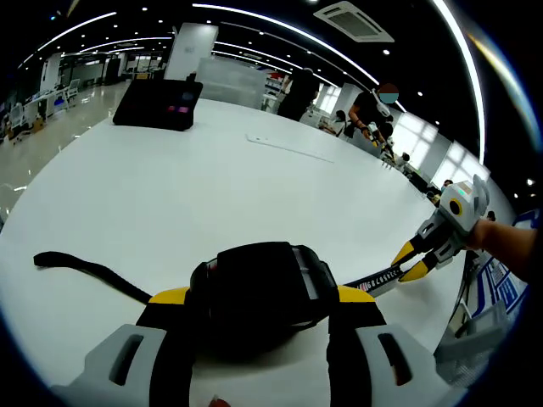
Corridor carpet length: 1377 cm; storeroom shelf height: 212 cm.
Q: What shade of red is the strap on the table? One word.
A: Black
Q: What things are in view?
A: A white table, a black object with a strap, a dark box-like item, gripper jaws with yellow tips, people, and ceiling lights.
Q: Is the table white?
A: Yes, it's white.
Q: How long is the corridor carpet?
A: The corridor carpet is 1377 cm long.
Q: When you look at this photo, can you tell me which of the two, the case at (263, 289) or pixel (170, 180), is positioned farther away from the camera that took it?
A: pixel (170, 180)
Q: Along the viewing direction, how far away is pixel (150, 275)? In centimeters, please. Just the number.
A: 12.8
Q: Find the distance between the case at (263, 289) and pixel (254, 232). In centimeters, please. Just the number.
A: 14.2
